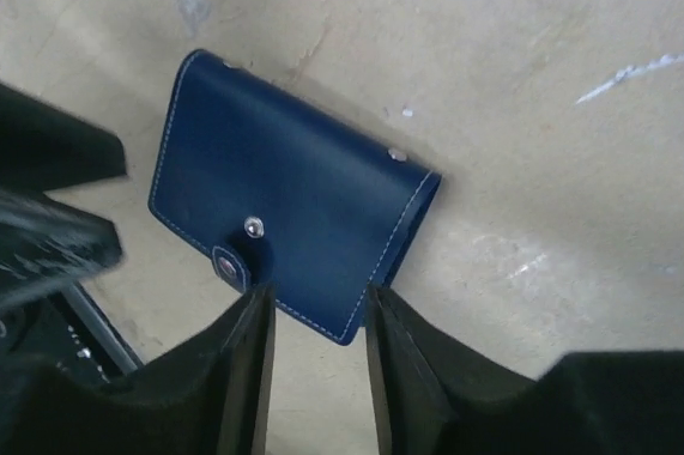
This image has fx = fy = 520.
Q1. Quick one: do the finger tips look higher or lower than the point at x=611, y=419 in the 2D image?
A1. higher

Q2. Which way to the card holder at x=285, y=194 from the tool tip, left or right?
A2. left

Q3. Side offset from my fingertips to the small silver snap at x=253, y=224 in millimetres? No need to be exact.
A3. left by 25

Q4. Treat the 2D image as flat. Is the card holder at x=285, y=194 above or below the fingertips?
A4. above

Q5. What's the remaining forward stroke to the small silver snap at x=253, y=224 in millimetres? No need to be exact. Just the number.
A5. 52

